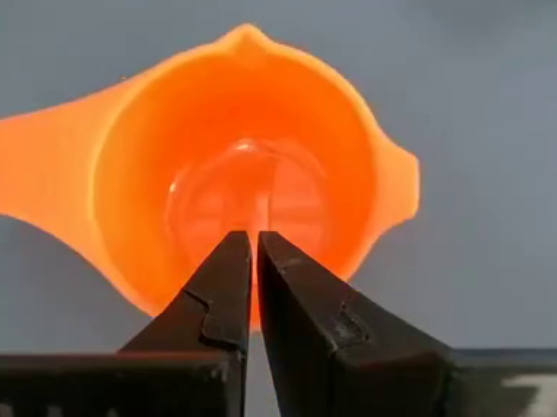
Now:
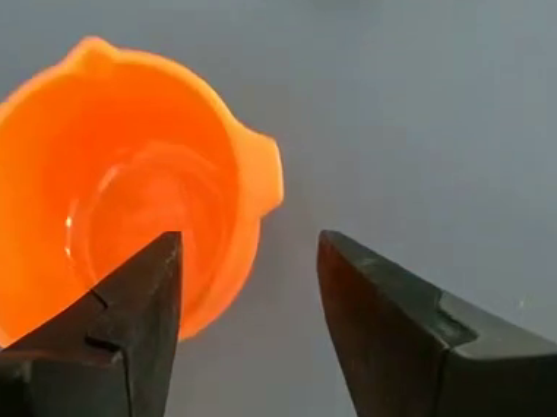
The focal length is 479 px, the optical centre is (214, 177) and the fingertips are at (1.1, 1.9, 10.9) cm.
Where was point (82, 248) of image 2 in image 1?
[180, 213]
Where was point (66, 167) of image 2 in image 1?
[191, 139]
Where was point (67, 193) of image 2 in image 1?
[179, 163]
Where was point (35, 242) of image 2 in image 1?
[143, 199]
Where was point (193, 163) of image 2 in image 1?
[305, 161]
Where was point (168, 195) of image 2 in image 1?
[272, 185]
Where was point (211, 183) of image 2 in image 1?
[315, 183]
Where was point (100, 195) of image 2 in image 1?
[207, 171]
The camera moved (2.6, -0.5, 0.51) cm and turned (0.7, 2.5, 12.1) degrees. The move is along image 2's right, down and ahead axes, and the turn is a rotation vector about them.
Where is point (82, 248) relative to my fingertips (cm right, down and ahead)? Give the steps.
Same point in image 1: (180, 213)
Lens distortion: small
With the camera's turn undone = (180, 213) rotated by (-0.7, -2.5, -12.1) degrees = (168, 228)
Disparity in x = 168 - 82 = 86 px
Pixels from centre = 168 - 214 = -46 px
Depth = (focal length * move right - pixels from centre * move ahead) / disparity = (479 * 2.6 - (-46) * 0.51) / 86 = (1245.4 - (-23.46)) / 86 = 1268.86 / 86 = 14.8 cm
Right of the camera = (x - centre x) * depth / focal length = (82 - 214) * 14.8 / 479 = -4.1 cm
Down from the camera = (y - centre y) * depth / focal length = (248 - 177) * 14.8 / 479 = 2.2 cm
From the fingertips = (right, down, depth) - fingertips = (-4.1, 2.2, 14.8) - (1.1, 1.9, 10.9) = (-5.2, 0.3, 3.9) cm
Between the fingers? no
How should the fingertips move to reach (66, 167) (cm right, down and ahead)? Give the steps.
Same point in image 1: (191, 139)
Lens distortion: small
With the camera's turn undone = (191, 139) rotated by (-0.7, -2.5, -12.1) degrees = (163, 153)
Disparity in x = 163 - 66 = 97 px
Pixels from centre = 163 - 214 = -51 px
Depth = (focal length * move right - pixels from centre * move ahead) / disparity = (479 * 2.6 - (-51) * 0.51) / 97 = (1245.4 - (-26.01)) / 97 = 1271.41 / 97 = 13.1 cm
Right of the camera = (x - centre x) * depth / focal length = (66 - 214) * 13.1 / 479 = -4.0 cm
Down from the camera = (y - centre y) * depth / focal length = (167 - 177) * 13.1 / 479 = -0.3 cm
From the fingertips = (right, down, depth) - fingertips = (-4.0, -0.3, 13.1) - (1.1, 1.9, 10.9) = (-5.1, -2.2, 2.2) cm
Between the fingers? no
